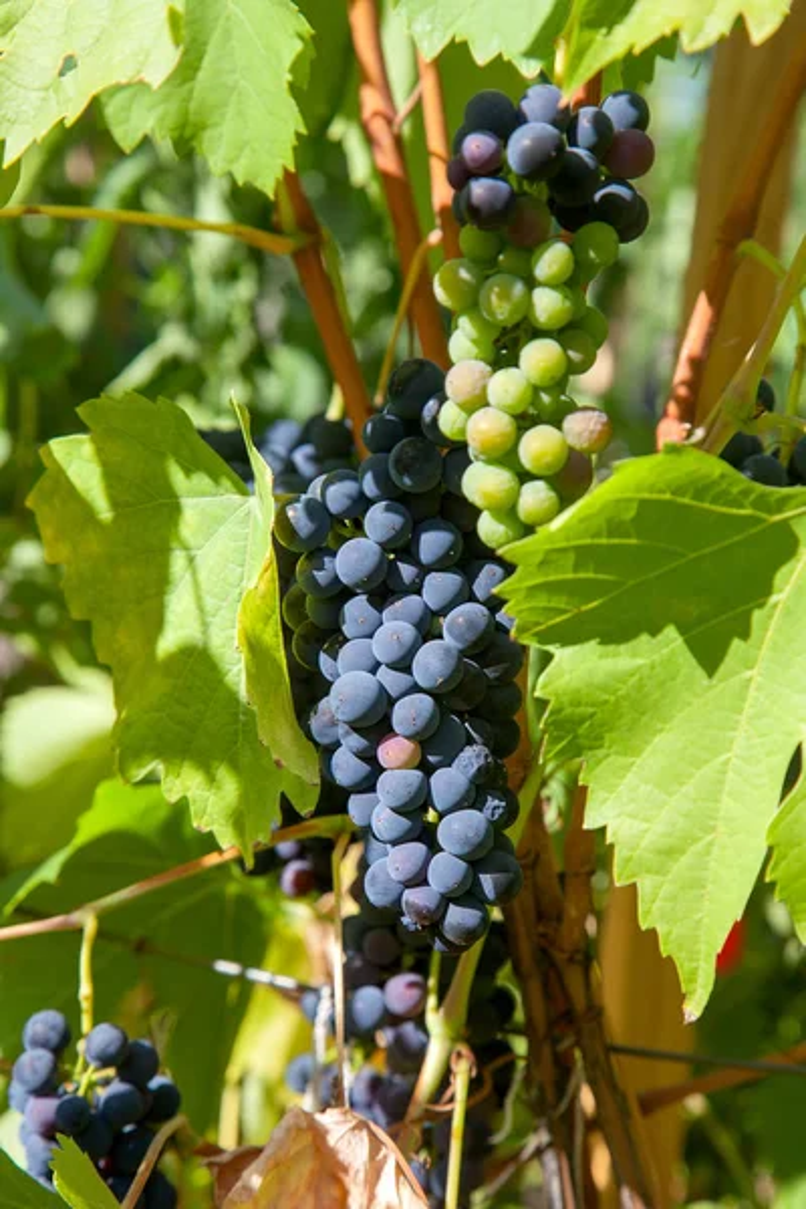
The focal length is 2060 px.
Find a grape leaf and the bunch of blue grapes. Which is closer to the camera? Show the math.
Grape leaf: at (176, 609), depth ~ 57.7 cm
Bunch of blue grapes: at (412, 665), depth ~ 51.7 cm
Comparison: 51.7 < 57.7
Closer: bunch of blue grapes
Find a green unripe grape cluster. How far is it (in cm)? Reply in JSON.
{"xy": [524, 371], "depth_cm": 50.5}
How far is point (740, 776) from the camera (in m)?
0.513
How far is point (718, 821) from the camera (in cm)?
51.4
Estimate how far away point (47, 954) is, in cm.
67.6
